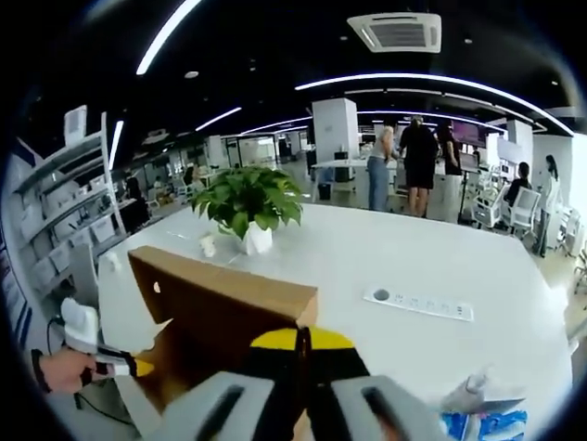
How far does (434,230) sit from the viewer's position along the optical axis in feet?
2.253

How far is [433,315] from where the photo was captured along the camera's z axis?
0.322 m

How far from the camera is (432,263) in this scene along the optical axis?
49.5 centimetres

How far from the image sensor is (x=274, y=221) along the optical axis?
0.621m

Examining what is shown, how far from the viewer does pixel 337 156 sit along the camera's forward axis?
5187mm

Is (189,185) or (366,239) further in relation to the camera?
(189,185)

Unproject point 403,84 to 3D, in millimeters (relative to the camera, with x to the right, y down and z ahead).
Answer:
(2681, -3523, 3431)

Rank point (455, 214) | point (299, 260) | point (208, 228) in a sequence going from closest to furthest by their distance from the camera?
point (299, 260) < point (208, 228) < point (455, 214)

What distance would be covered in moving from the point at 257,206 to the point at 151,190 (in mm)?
5462

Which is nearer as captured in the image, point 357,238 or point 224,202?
point 224,202

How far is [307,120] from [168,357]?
6504 millimetres

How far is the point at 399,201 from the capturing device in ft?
9.260

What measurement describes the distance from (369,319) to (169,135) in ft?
22.100

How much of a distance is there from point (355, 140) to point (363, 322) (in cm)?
572.4

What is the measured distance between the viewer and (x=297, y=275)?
1.813 ft

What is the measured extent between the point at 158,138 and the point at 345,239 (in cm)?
642.2

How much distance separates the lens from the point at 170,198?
4561 mm

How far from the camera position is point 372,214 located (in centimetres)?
93.1

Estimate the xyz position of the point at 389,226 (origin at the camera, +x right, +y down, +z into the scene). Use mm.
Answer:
(416, 23, 772)

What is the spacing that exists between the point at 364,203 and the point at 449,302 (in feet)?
9.738

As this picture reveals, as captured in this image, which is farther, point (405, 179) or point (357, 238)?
point (405, 179)

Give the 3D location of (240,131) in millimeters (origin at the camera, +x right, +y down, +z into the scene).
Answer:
(-1781, -3008, 5910)

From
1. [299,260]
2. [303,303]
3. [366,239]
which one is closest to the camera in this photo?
[303,303]
